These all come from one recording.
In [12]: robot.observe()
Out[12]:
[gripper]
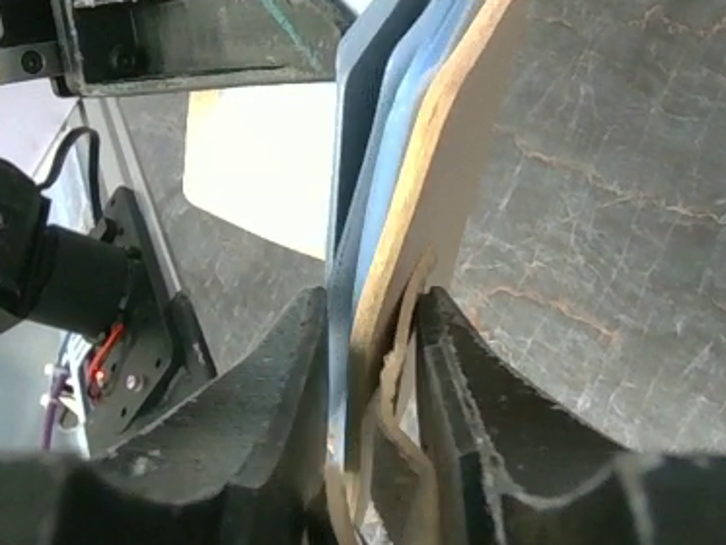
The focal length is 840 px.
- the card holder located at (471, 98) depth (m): 0.133
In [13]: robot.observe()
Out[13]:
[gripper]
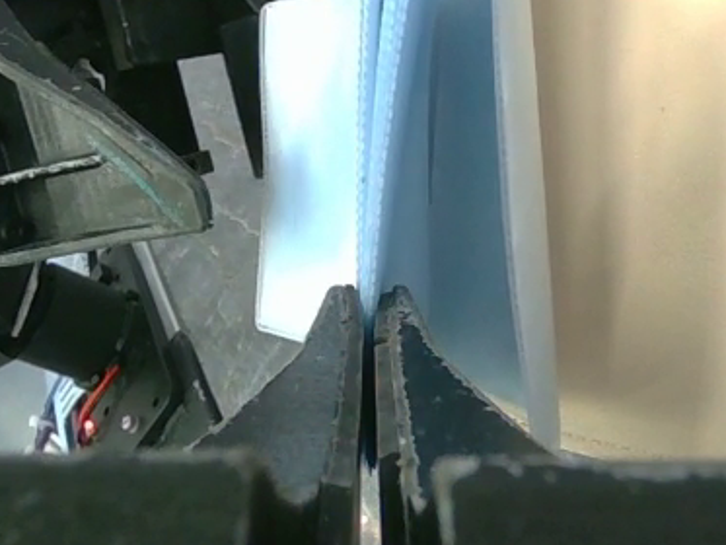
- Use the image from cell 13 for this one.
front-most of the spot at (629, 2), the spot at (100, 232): spot at (629, 2)
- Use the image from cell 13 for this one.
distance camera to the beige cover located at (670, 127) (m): 0.147
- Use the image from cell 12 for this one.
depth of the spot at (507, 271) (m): 0.329
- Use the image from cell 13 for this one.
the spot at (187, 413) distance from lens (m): 0.471
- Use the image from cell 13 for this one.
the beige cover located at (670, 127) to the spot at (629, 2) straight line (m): 0.024
